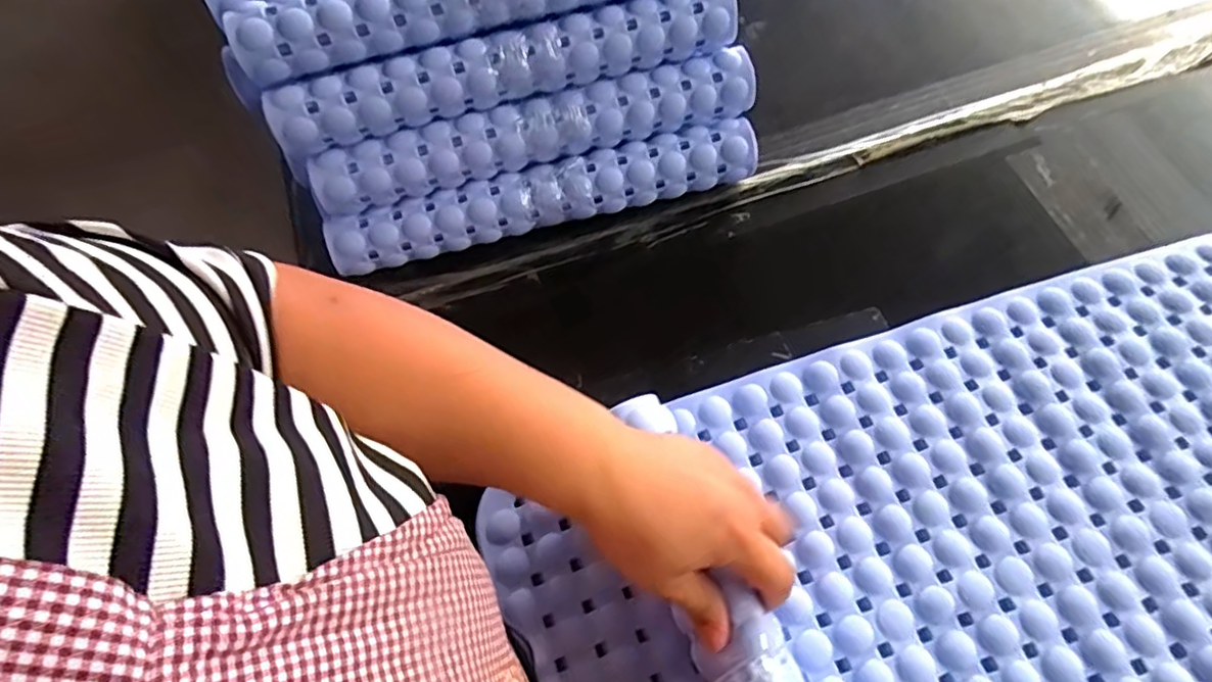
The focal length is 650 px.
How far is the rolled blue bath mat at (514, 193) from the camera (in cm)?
56.6
